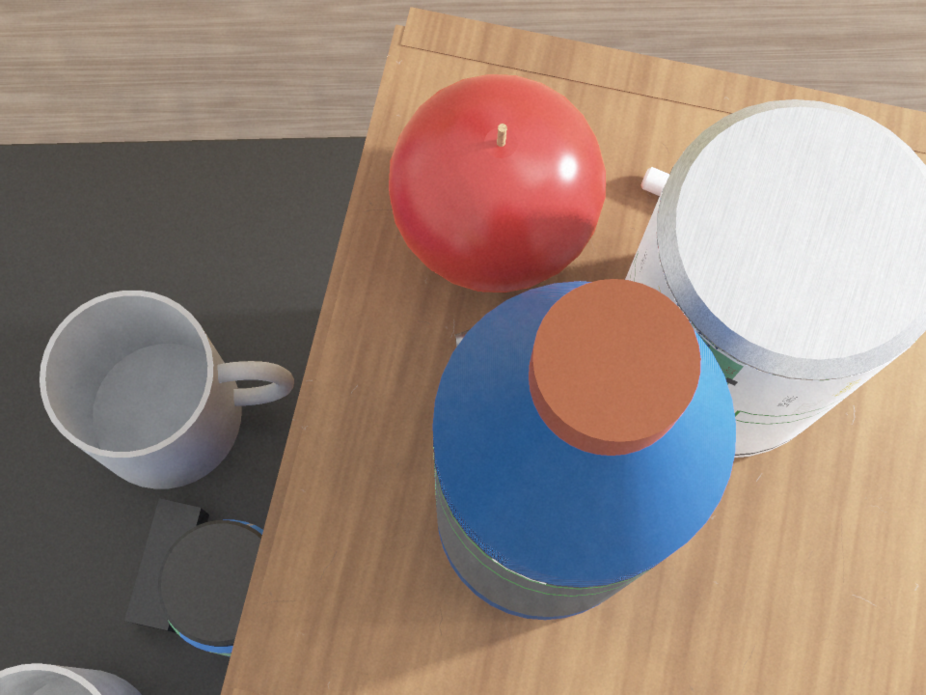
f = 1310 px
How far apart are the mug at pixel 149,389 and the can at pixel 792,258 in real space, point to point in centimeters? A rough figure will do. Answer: 53 cm
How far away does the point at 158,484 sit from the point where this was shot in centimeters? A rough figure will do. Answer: 75 cm
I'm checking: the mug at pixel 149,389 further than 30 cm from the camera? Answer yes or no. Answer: Yes
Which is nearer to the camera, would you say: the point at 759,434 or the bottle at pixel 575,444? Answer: The bottle at pixel 575,444
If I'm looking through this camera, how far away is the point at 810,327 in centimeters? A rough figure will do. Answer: 32 cm
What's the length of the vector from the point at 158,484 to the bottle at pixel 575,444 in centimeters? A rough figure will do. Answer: 54 cm
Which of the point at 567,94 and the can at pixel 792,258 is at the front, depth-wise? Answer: The can at pixel 792,258
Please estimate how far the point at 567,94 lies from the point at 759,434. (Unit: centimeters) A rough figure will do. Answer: 14 cm
